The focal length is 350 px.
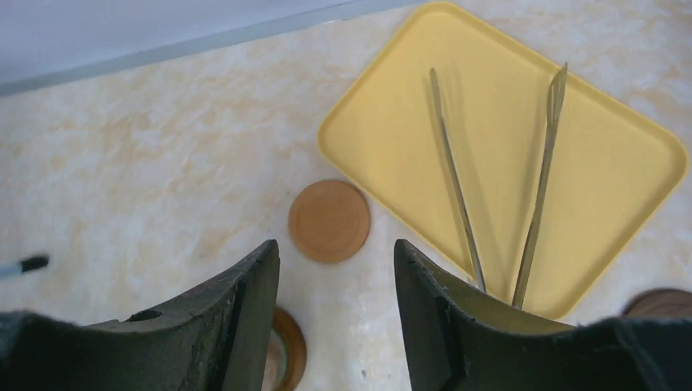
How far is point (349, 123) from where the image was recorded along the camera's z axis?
0.395 meters

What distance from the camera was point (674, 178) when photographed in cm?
32.1

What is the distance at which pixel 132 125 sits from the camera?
46.2cm

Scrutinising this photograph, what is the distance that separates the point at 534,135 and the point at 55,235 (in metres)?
0.593

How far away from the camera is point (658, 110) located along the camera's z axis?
0.339 m

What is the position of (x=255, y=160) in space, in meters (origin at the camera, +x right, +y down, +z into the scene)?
(-0.107, -0.044, 0.417)

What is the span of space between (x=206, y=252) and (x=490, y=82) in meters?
0.369

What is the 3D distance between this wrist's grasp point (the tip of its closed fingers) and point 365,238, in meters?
0.225

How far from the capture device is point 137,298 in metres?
0.420

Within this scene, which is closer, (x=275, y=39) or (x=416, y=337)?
(x=416, y=337)

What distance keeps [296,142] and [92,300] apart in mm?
321

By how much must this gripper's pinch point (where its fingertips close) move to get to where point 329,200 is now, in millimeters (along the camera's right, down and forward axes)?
(-15, -17, 236)

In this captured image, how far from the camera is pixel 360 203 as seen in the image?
0.376 m

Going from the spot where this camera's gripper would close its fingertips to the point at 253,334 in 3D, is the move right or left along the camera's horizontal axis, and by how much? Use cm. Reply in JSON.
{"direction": "left", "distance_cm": 2.3}

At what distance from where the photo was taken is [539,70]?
365 mm

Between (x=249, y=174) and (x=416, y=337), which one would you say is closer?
(x=416, y=337)

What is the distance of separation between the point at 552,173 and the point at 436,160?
114mm

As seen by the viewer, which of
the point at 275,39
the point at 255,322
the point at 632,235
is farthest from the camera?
the point at 275,39

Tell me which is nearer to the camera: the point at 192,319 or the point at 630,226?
the point at 192,319

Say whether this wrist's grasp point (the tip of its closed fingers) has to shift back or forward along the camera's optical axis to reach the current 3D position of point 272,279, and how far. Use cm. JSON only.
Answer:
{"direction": "back", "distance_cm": 1.8}

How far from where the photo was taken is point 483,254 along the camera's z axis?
1.138ft

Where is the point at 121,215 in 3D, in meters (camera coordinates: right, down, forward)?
(-0.285, 0.022, 0.443)

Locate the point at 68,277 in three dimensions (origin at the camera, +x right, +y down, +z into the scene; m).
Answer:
(-0.353, 0.101, 0.444)

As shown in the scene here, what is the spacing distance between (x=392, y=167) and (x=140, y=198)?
317 millimetres

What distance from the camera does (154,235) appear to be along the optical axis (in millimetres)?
429

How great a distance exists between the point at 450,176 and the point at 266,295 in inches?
11.28

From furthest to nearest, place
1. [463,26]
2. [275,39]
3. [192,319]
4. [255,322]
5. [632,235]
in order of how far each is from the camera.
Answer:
[275,39], [463,26], [632,235], [255,322], [192,319]
